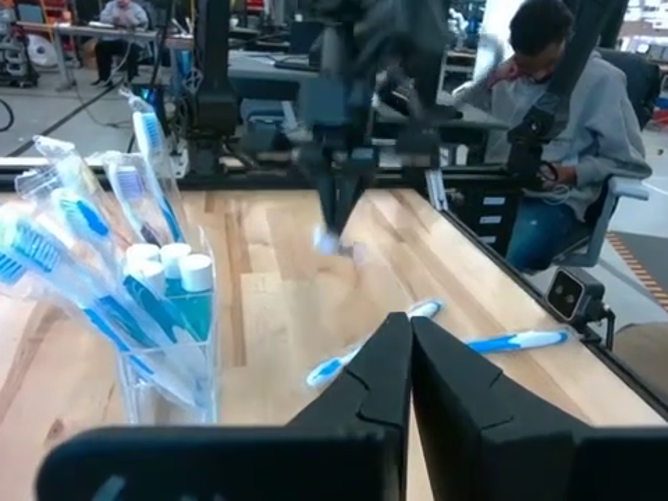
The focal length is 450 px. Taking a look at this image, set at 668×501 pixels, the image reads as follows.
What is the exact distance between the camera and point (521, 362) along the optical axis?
38.5 centimetres

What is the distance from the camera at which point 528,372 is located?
14.75 inches

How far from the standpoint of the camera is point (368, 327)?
41.4cm

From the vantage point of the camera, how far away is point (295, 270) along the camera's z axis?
49.6 cm

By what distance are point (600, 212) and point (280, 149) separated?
1020mm

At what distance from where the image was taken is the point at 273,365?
14.35 inches

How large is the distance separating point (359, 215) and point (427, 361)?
1.855 ft

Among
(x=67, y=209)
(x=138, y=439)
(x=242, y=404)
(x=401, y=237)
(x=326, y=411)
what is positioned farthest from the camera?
(x=401, y=237)

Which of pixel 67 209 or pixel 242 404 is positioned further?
pixel 242 404

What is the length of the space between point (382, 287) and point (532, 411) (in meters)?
0.42

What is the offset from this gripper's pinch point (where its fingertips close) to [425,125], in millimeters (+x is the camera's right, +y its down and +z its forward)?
(63, -130, 286)

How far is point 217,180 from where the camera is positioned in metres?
0.69

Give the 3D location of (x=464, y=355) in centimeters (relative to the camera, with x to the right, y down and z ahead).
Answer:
(2.4, 1.9, 8.0)

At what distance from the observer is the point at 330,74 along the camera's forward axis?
0.36m

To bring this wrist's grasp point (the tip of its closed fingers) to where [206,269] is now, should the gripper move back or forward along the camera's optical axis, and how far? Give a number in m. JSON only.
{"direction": "forward", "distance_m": 0.202}

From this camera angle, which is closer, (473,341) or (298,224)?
(473,341)

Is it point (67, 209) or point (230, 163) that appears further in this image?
point (230, 163)

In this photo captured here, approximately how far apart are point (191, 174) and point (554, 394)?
1.847ft

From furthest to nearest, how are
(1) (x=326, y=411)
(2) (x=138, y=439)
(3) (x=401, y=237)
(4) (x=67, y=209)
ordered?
(3) (x=401, y=237) → (4) (x=67, y=209) → (1) (x=326, y=411) → (2) (x=138, y=439)

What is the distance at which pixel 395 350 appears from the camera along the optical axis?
8.4cm

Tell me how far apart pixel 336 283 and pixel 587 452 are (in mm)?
445

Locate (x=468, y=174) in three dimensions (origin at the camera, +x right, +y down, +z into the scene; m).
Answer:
(0.229, -0.129, 0.753)

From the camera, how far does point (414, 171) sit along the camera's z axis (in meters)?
0.74

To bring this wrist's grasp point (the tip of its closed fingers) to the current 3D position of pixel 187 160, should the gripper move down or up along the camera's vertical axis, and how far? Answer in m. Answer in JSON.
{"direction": "up", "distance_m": 0.155}

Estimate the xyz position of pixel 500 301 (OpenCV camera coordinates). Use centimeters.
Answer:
(17.8, 5.4, 46.9)

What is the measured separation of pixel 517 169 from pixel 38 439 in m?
0.73

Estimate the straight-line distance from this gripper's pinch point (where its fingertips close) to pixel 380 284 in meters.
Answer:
0.38
